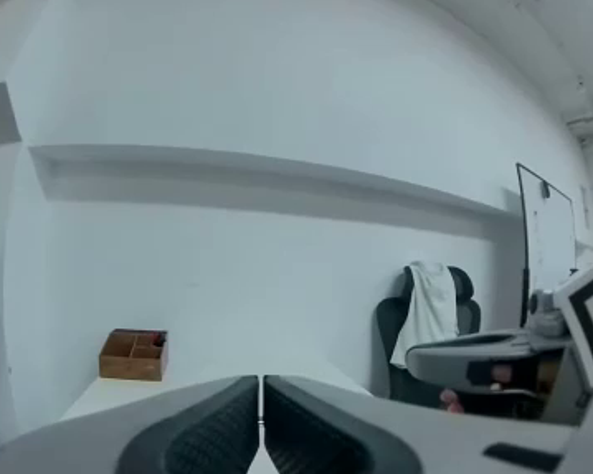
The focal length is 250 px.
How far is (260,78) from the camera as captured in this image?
0.83 meters

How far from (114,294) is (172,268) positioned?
233mm

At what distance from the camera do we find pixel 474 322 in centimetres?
106.1

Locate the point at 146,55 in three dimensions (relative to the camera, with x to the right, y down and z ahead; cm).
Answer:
(-51.7, -67.7, 69.1)

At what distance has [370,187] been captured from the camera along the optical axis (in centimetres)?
111.8

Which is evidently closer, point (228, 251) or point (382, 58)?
point (228, 251)

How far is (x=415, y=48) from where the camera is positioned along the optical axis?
1.20m

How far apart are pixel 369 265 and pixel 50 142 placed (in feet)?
4.31

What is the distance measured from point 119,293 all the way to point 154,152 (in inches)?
20.06

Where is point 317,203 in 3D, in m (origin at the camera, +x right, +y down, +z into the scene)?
(0.090, -0.137, 1.038)

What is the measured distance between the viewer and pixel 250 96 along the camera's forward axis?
81.1 centimetres

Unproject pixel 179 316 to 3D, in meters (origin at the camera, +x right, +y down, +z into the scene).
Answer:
(-0.412, 0.284, 0.793)

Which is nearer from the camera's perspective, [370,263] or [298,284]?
[298,284]

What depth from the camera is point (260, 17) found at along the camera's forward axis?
873 mm

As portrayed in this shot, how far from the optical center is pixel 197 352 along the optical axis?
0.80 metres

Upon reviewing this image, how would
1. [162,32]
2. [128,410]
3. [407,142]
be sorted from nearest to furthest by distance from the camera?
[128,410]
[162,32]
[407,142]

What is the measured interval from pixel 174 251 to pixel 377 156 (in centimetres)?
86.0

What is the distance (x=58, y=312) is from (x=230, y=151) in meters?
0.85

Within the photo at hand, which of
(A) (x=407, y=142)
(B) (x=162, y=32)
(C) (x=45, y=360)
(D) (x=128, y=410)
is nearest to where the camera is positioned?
(D) (x=128, y=410)

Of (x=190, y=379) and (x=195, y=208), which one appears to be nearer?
(x=190, y=379)

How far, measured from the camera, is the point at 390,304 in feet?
3.55

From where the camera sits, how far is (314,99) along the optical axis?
35.48 inches

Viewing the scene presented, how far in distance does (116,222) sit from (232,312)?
54.2 centimetres
